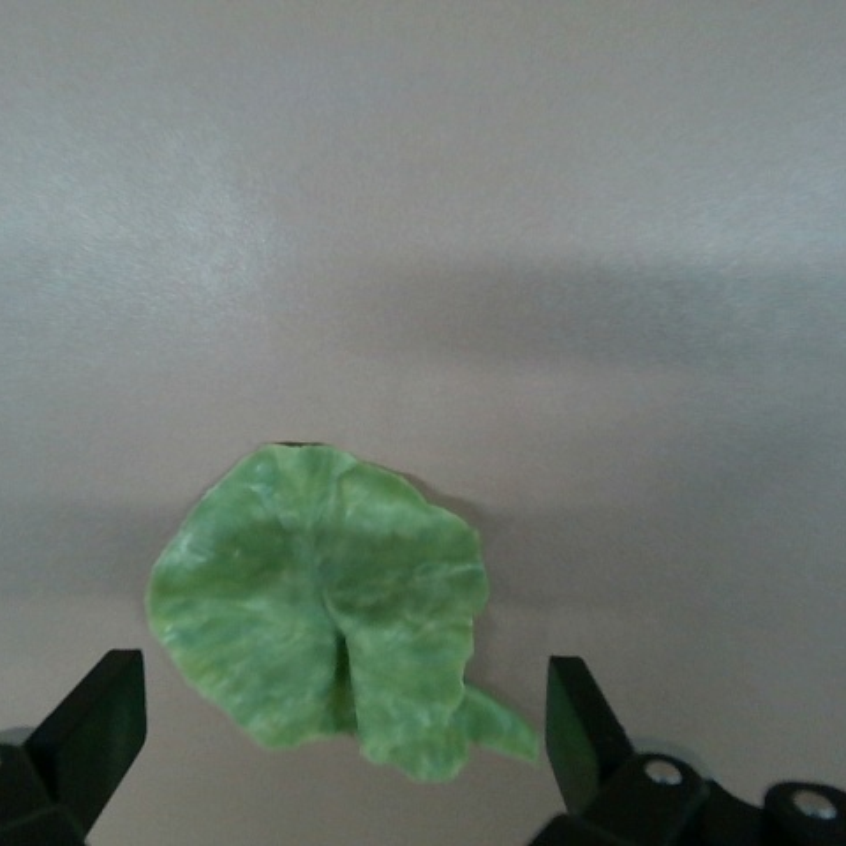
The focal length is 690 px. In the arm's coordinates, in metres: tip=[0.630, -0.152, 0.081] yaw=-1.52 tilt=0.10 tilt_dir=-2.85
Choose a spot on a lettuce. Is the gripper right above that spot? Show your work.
Lettuce: pixel (321, 608)
Going straight down, the gripper lands at: (354, 573)
Gap right in the image: about -0.012 m
Gap up in the image: about -0.013 m
Image right, in the arm's axes = (cos(yaw), sin(yaw)) = (cos(-1.52), sin(-1.52)) = (0.051, -0.999)
Image up, in the arm's axes = (-sin(yaw), cos(yaw)) = (0.999, 0.051)
Move = gap right * image right + gap up * image up = -0.012 * (0.051, -0.999) + (-0.013) * (0.999, 0.051) = (-0.014, 0.011) m
Target = tip + move = (0.630, -0.152) + (-0.014, 0.011) = (0.616, -0.141) m
Length of the move = sqrt((-0.014)^2 + 0.011^2) = 0.018 m
Lined up (within 0.02 m)? 0.018 < 0.02, so yes
